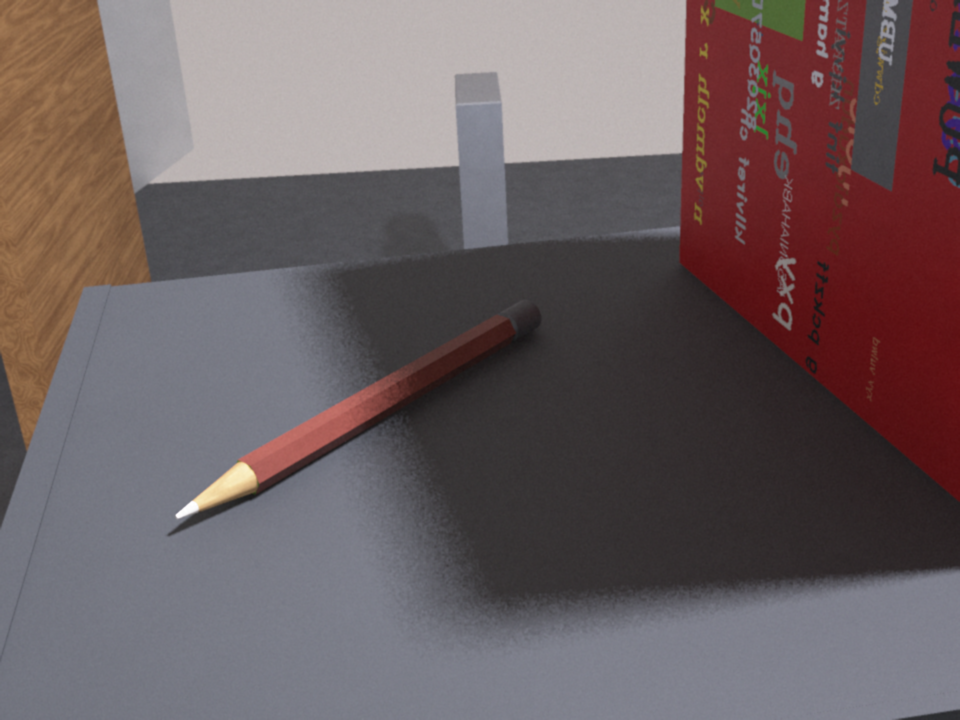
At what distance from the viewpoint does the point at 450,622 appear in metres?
0.228

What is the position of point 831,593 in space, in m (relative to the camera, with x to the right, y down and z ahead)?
(0.067, 0.044, 0.230)

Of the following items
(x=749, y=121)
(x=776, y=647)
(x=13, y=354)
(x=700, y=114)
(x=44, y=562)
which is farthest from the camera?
(x=13, y=354)

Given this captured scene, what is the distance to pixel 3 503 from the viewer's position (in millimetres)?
2889

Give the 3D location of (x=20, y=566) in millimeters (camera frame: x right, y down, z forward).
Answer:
(-95, 43, 250)

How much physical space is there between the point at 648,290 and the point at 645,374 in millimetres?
52

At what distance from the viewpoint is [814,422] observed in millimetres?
285

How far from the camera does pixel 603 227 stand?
168.37 inches

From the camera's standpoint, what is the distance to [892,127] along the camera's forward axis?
0.828 ft

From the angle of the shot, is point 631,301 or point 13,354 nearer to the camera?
point 631,301

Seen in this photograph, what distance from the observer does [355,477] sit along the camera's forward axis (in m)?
0.274

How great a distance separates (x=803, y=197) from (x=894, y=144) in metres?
0.041

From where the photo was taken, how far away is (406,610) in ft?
0.760

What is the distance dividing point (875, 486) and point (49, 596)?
0.567 ft

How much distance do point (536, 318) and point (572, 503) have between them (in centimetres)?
8.3

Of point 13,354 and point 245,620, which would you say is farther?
point 13,354

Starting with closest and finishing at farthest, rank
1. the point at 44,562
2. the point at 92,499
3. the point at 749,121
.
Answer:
1. the point at 44,562
2. the point at 92,499
3. the point at 749,121

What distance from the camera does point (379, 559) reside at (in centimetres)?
24.6

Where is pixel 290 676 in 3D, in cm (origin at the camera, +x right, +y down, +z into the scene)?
(-3.4, 5.7, 21.7)

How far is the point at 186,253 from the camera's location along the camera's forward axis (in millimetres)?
4260

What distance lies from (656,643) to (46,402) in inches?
6.93

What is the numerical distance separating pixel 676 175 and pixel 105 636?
4.639 meters

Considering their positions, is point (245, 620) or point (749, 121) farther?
point (749, 121)
